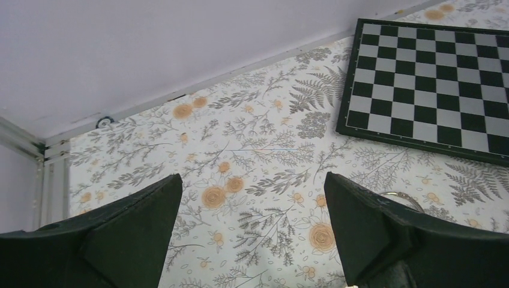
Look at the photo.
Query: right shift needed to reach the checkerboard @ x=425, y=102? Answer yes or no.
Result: Yes.
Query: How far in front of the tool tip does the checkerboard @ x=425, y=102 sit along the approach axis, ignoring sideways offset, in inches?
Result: 10.5in.
